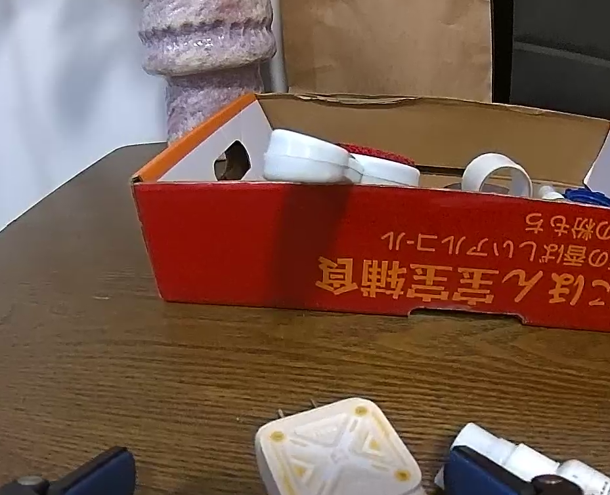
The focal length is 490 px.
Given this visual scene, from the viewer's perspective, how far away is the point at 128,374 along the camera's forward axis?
0.683ft

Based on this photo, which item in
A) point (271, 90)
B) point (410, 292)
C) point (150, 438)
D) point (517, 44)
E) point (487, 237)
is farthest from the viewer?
point (271, 90)

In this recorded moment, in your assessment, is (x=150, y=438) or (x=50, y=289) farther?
(x=50, y=289)

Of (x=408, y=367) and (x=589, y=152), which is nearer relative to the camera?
(x=408, y=367)

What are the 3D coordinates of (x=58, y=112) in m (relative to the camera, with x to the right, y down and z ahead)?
(-0.334, -0.199, 0.599)

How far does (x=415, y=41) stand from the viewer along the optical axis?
1.370ft

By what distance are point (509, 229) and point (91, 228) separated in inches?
11.63

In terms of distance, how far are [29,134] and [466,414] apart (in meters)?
0.682

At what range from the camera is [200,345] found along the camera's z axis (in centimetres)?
22.4

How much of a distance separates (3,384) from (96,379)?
0.054m

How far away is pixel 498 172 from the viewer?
307 millimetres

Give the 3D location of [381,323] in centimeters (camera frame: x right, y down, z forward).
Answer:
(3.7, 3.6, 23.3)

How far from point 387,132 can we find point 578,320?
24.7 centimetres

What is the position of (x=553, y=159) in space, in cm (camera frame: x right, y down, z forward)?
(21.9, -8.5, 39.3)

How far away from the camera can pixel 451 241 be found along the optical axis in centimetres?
20.9

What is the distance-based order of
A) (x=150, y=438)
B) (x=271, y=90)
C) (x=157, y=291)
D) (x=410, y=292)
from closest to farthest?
(x=150, y=438), (x=410, y=292), (x=157, y=291), (x=271, y=90)

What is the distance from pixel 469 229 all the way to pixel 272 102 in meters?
0.262

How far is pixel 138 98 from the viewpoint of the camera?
0.571 m

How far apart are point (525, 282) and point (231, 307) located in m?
0.147

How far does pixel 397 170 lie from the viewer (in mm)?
242

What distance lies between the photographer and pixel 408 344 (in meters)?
0.218

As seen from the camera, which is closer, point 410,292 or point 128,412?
point 128,412

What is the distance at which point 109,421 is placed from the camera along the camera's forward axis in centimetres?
18.2
